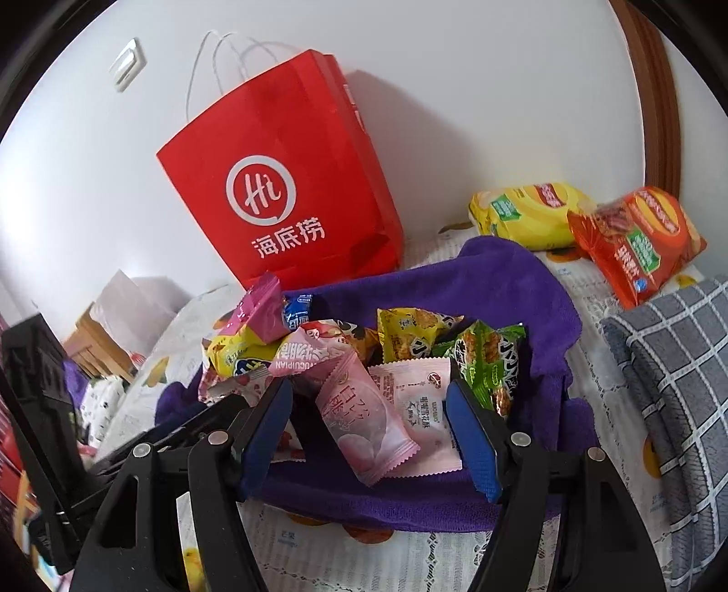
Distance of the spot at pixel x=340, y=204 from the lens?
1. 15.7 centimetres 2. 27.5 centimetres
2. 27.5 centimetres
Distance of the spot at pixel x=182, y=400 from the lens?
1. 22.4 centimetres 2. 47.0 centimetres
1. 22.4 centimetres
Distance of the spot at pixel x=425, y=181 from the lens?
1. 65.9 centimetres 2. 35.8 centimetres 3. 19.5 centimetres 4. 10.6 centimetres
2. 35.8 centimetres
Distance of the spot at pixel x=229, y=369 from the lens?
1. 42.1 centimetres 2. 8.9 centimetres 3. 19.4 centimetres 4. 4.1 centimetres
3. 19.4 centimetres
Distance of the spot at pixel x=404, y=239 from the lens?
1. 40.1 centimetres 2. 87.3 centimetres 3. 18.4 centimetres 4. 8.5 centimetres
1. 40.1 centimetres
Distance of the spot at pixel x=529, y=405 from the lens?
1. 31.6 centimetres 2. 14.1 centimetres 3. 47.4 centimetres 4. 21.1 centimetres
2. 14.1 centimetres
